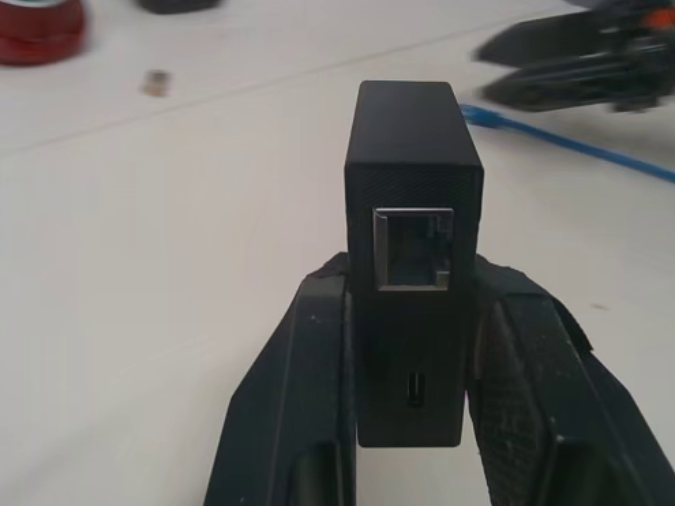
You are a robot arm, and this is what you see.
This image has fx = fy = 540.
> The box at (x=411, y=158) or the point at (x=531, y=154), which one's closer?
The box at (x=411, y=158) is the nearer one.
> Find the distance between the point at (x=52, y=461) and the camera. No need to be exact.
I'd estimate 14 cm.
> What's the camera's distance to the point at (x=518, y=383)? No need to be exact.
It's roughly 7 cm from the lens.
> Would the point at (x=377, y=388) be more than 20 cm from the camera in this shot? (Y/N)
N
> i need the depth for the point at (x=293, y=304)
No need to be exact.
Somewhere near 8 cm.
